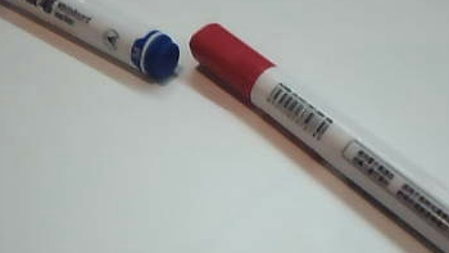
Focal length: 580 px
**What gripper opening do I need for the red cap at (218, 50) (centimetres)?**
1.5

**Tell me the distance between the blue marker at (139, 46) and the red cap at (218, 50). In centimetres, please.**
2.8

